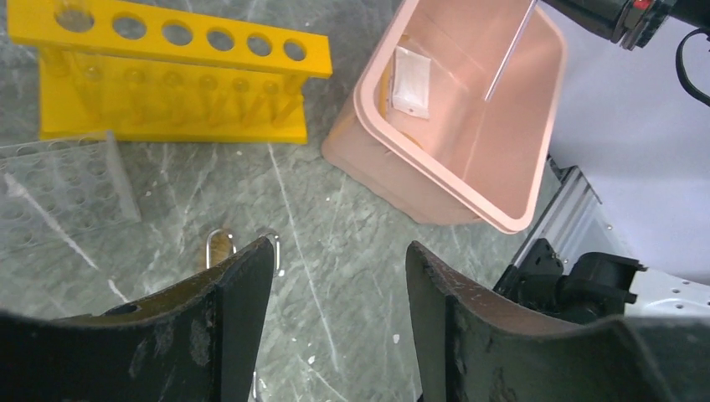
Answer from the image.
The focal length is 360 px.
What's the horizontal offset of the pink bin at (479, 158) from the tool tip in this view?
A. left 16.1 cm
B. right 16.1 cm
B.

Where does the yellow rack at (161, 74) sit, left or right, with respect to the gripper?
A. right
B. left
B.

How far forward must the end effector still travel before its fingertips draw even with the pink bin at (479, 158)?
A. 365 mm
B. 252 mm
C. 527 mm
B.

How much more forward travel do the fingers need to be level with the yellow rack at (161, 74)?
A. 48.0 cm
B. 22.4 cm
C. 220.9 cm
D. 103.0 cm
B.

